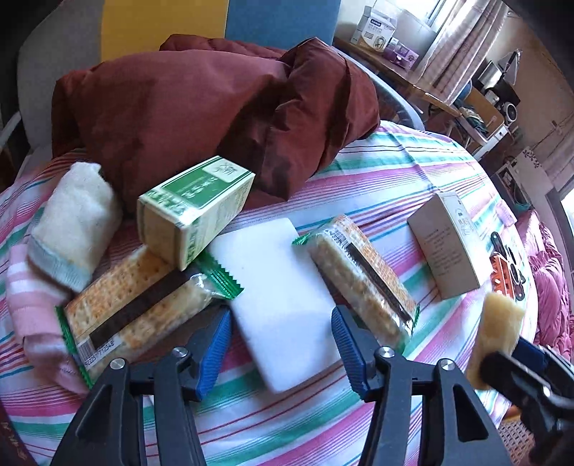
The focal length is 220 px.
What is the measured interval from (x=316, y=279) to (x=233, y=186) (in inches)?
2.83

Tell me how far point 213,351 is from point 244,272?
0.048 meters

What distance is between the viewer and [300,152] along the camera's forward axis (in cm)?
15.9

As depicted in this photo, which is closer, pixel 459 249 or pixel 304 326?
pixel 304 326

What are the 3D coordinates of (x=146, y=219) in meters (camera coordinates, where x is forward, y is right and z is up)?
(0.087, -0.063, 0.014)

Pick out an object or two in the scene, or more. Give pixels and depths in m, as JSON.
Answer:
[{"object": "green carton", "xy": [194, 212], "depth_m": 0.088}, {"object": "white block", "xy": [283, 301], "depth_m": 0.119}]

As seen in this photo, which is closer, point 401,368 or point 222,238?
point 401,368

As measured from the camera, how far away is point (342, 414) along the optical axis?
113mm

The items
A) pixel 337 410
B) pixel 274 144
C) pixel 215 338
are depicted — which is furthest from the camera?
pixel 274 144

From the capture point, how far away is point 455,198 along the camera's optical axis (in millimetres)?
166

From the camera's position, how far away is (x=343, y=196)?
19.0 centimetres

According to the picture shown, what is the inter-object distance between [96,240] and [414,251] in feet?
0.837

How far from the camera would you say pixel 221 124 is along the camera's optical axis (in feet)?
0.431

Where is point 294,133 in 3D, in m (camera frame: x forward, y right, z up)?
(0.153, 0.009, 0.090)

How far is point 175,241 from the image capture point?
8.7 cm

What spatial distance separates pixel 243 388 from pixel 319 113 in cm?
20.6

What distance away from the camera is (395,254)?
18.0 centimetres

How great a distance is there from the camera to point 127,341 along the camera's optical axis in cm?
8.5
